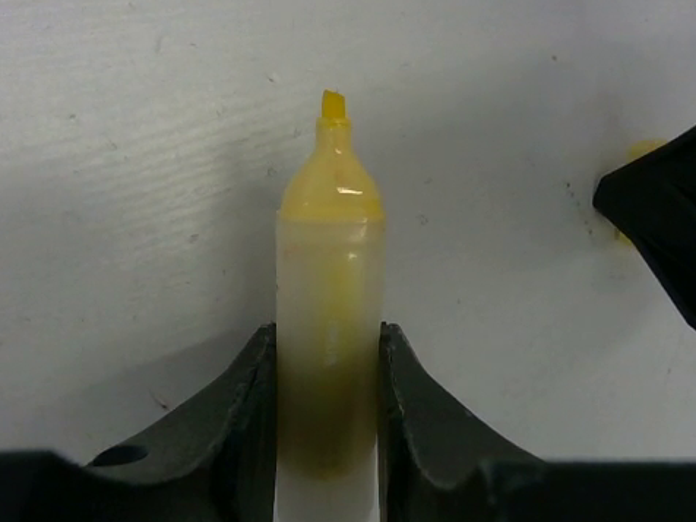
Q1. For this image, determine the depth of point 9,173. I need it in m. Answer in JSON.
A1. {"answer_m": 0.124}

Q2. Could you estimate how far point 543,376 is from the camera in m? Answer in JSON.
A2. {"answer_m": 0.199}

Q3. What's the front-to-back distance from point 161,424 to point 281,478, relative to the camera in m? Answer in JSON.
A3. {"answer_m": 0.044}

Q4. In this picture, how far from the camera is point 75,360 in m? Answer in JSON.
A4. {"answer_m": 0.132}

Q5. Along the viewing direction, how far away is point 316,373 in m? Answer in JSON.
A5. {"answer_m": 0.126}

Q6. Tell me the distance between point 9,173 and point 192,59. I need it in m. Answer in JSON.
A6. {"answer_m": 0.049}

